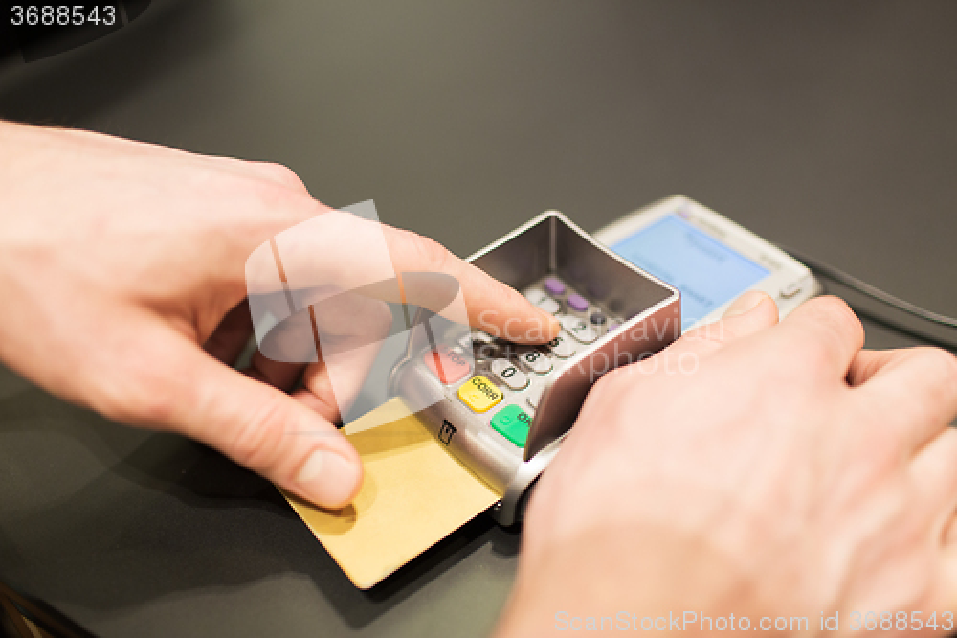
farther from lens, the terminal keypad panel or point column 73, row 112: point column 73, row 112
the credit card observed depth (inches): 13.3
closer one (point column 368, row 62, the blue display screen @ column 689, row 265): blue display screen @ column 689, row 265
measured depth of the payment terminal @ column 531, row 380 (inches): 14.5
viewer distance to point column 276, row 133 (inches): 20.6
